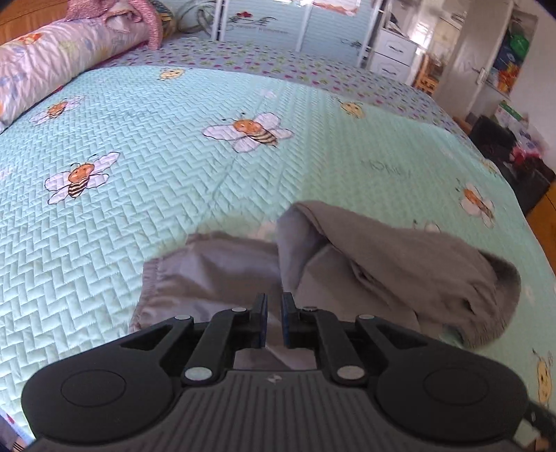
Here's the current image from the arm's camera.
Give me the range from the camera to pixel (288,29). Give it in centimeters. 168.6 centimeters.
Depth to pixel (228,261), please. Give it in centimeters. 25.1 centimeters.
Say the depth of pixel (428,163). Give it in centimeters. 57.0 centimeters.
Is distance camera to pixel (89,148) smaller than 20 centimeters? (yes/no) No.
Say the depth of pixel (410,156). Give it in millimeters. 566 millimeters.
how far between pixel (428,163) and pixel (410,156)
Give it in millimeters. 60 millimeters.
